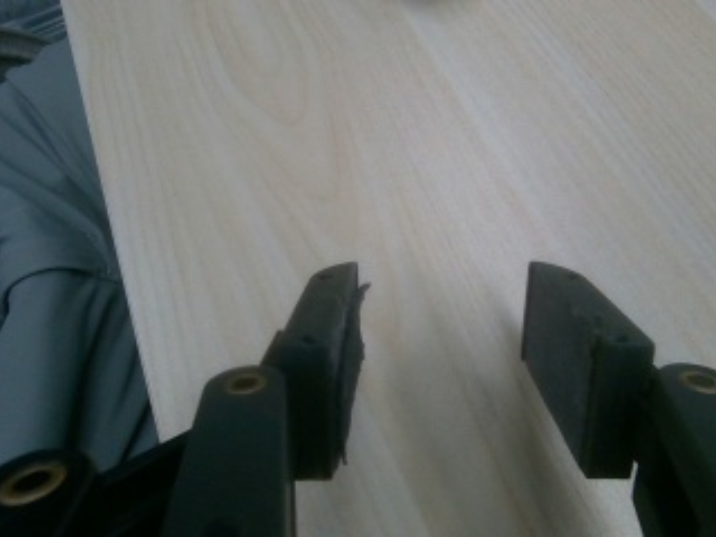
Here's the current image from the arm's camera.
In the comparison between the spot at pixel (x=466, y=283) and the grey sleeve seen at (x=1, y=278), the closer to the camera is the spot at pixel (x=466, y=283).
